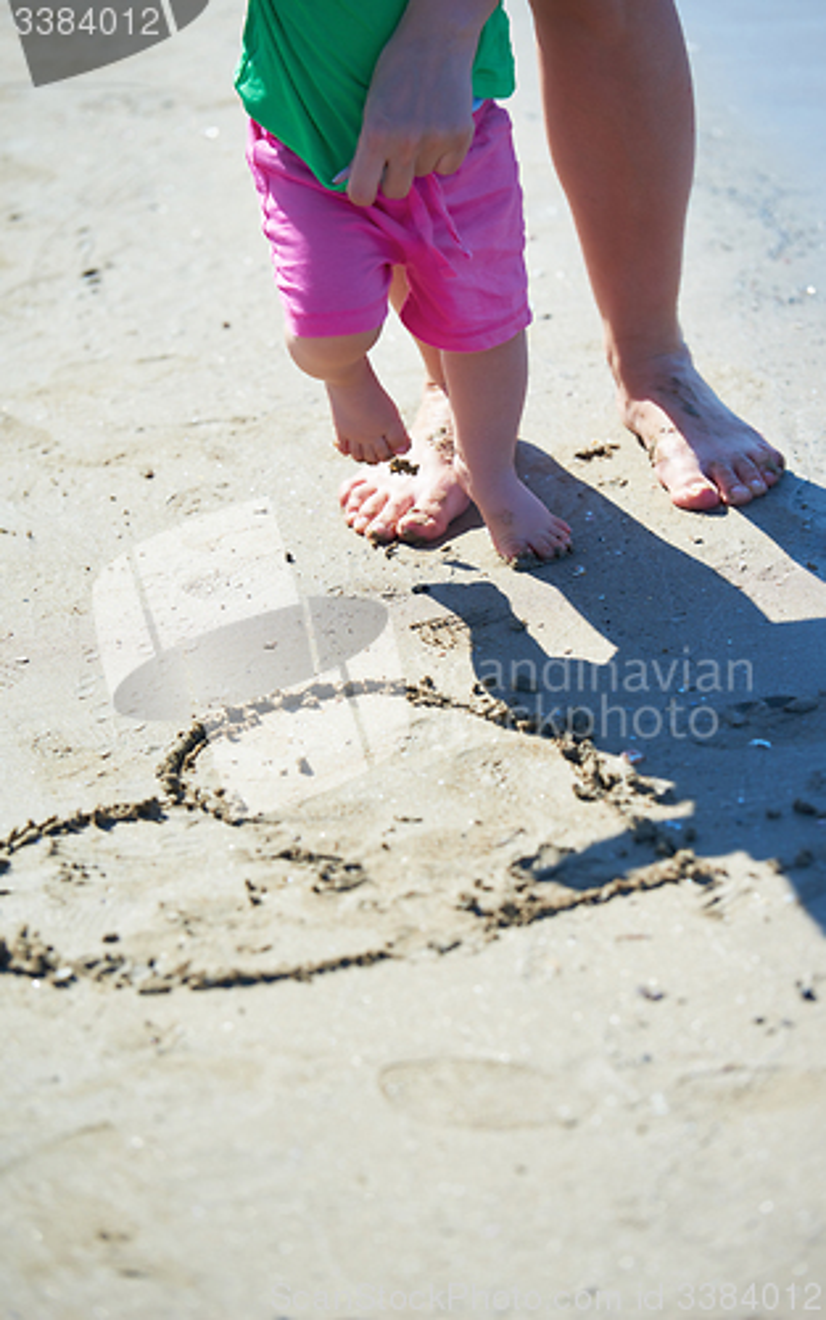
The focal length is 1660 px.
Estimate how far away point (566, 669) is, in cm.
144.9
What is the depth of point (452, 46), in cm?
139.3
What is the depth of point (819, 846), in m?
1.242
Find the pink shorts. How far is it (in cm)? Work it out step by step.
Pixel: (407, 236)
Edges: (265, 233), (523, 257)
Span in the image = √((523 - 265)² + (257 - 233)²) = 259 px
True span ≈ 23.0 cm
Depth = focal length × true span / span in the image = 1660 × 23.0 / 259 = 147.4 cm
